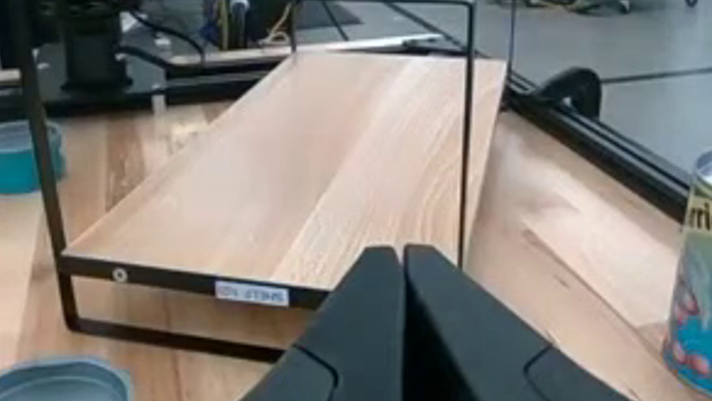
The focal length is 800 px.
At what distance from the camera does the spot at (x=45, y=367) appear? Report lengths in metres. About 0.292 metres
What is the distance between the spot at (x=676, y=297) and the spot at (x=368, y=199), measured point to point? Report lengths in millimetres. About 172 millimetres
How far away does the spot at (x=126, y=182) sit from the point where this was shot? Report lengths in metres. About 0.590 metres
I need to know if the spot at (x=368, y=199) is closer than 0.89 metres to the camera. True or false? True
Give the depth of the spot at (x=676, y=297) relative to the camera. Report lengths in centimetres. About 38.6 centimetres
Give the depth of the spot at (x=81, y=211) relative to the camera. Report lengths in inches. About 21.7 inches
